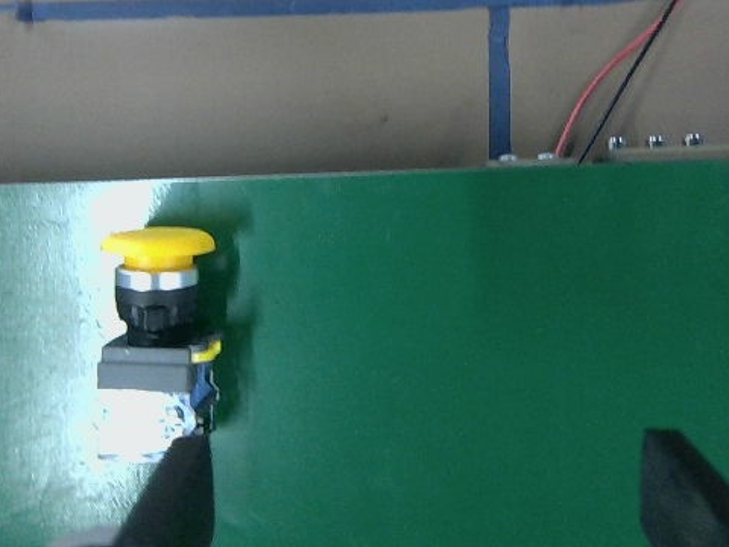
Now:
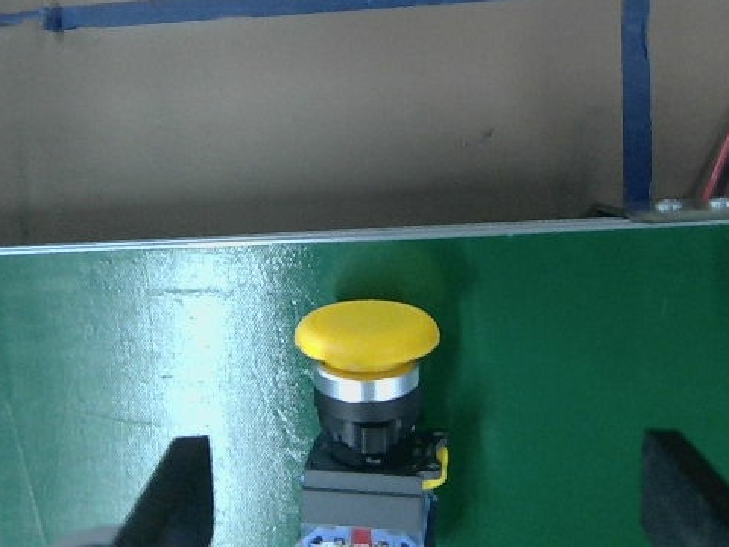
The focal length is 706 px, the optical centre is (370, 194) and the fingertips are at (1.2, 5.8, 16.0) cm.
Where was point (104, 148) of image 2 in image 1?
[58, 119]
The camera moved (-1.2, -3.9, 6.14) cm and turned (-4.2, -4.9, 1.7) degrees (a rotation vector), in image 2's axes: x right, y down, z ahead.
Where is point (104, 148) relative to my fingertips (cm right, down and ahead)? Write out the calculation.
Same point in image 1: (58, 119)
Lens distortion: small
Corrected for the turn = (58, 119) rotated by (4.2, 4.9, -1.7) degrees = (122, 78)
Shift in y = 78 - 148 = -70 px
Pixels from centre = 78 - 194 = -116 px
Depth = (focal length × move down - pixels from centre × move ahead) / shift = (706 × (-3.9) - (-116) × 6.14) / (-70) = (-2753.4 - (-712.24)) / (-70) = -2041.16 / (-70) = 29.2 cm
Right of the camera = (x - centre x) × depth / focal length = (104 - 370) × 29.2 / 706 = -11.0 cm
Down from the camera = (y - centre y) × depth / focal length = (148 - 194) × 29.2 / 706 = -1.9 cm
Offset = (right, down, depth) - fingertips = (-11.0, -1.9, 29.2) - (1.2, 5.8, 16.0) = (-12.2, -7.7, 13.2) cm
If I closed now, would that point be between the fingertips? no
